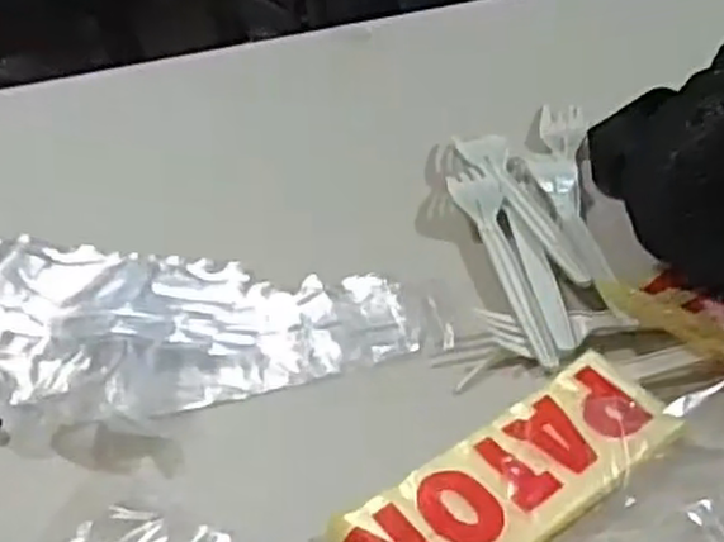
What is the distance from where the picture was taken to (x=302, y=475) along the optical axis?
359 mm

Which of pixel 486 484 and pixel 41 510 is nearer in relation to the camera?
pixel 486 484

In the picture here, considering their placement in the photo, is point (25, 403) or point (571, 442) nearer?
point (571, 442)

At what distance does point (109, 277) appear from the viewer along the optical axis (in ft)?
1.513

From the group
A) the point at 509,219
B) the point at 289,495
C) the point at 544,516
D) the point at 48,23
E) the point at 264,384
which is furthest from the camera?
the point at 48,23

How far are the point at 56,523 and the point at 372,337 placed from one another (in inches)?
5.63

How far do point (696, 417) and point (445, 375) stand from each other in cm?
10.5

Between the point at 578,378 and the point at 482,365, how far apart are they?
0.144 ft

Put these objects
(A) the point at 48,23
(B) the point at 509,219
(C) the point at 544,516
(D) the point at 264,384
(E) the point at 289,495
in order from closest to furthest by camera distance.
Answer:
(C) the point at 544,516, (E) the point at 289,495, (D) the point at 264,384, (B) the point at 509,219, (A) the point at 48,23

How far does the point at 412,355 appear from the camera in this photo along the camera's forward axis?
15.70 inches

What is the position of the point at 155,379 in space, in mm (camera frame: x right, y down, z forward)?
(-84, 46, 399)

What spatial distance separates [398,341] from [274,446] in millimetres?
72

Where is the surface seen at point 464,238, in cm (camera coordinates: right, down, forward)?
(5.0, -1.5, 44.9)

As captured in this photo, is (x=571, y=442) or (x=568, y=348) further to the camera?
(x=568, y=348)

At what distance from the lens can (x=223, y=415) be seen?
15.16 inches

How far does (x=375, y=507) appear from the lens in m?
0.328

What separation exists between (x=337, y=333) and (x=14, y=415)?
0.441ft

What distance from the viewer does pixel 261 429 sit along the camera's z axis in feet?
1.243

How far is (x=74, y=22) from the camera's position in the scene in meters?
1.998

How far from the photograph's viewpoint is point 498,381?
37.7cm

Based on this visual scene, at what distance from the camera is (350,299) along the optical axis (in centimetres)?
42.9

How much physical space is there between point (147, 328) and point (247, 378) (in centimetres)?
5.8

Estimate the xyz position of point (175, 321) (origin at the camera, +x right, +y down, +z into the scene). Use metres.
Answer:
(-0.081, 0.023, 0.425)
